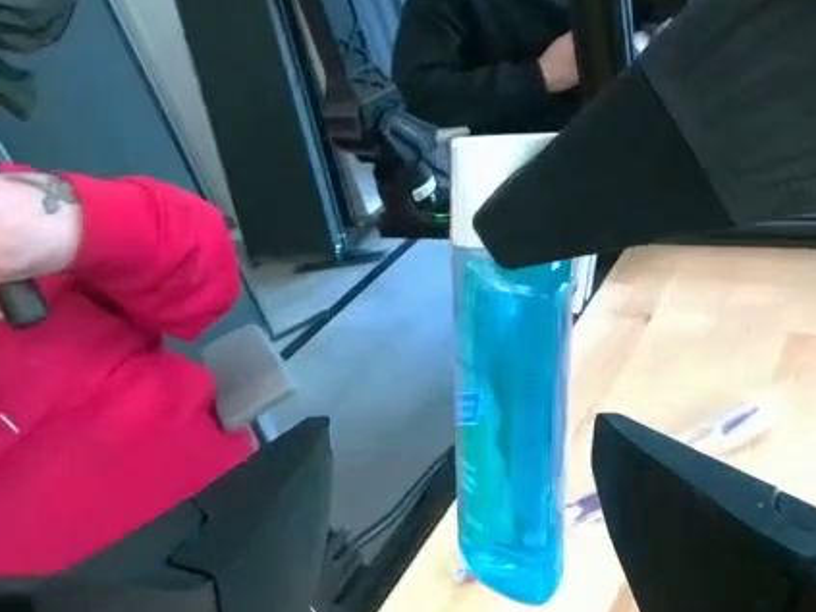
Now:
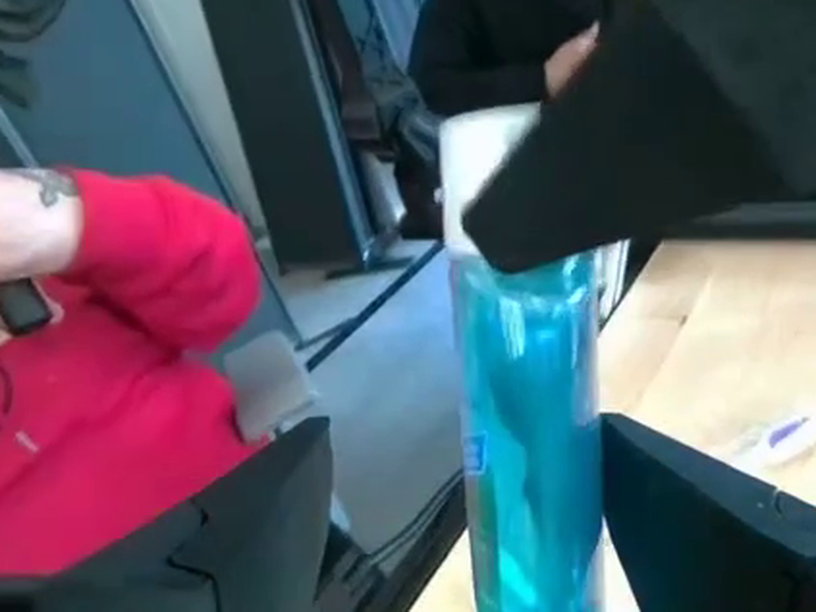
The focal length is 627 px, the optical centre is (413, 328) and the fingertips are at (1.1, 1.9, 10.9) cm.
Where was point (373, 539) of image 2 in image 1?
[357, 524]
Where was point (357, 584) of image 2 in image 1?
[347, 562]
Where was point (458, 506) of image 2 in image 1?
[440, 488]
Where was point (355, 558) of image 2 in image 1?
[344, 539]
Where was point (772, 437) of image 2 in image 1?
[725, 425]
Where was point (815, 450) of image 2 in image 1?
[764, 437]
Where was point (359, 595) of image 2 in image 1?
[349, 573]
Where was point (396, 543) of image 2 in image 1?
[380, 526]
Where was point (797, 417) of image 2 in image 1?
[748, 408]
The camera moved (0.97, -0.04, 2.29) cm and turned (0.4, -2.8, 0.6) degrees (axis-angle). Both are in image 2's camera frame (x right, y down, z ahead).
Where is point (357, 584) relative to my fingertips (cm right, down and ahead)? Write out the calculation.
Same point in image 1: (347, 562)
Lens distortion: small
With the camera's turn undone = (347, 562) rotated by (-0.4, 2.8, -0.6) degrees = (380, 567)
Disparity in x = 380 - 357 = 23 px
Pixels from centre = 380 - 413 = -33 px
Depth = (focal length * move right - pixels from centre * move ahead) / disparity = (627 * 0.97 - (-33) * 2.29) / 23 = (608.19 - (-75.57)) / 23 = 683.76 / 23 = 29.7 cm
Right of the camera = (x - centre x) * depth / focal length = (357 - 413) * 29.7 / 627 = -2.7 cm
Down from the camera = (y - centre y) * depth / focal length = (584 - 328) * 29.7 / 627 = 12.1 cm
From the fingertips = (right, down, depth) - fingertips = (-2.7, 12.1, 29.7) - (1.1, 1.9, 10.9) = (-3.8, 10.2, 18.8) cm
Between the fingers? no
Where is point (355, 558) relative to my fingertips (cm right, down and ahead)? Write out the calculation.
Same point in image 1: (344, 539)
Lens distortion: small
With the camera's turn undone = (344, 539) rotated by (-0.4, 2.8, -0.6) degrees = (377, 544)
Disparity in x = 377 - 355 = 22 px
Pixels from centre = 377 - 413 = -36 px
Depth = (focal length * move right - pixels from centre * move ahead) / disparity = (627 * 0.97 - (-36) * 2.29) / 22 = (608.19 - (-82.44)) / 22 = 690.63 / 22 = 31.4 cm
Right of the camera = (x - centre x) * depth / focal length = (355 - 413) * 31.4 / 627 = -2.9 cm
Down from the camera = (y - centre y) * depth / focal length = (558 - 328) * 31.4 / 627 = 11.5 cm
From the fingertips = (right, down, depth) - fingertips = (-2.9, 11.5, 31.4) - (1.1, 1.9, 10.9) = (-4.0, 9.6, 20.5) cm
Between the fingers? no
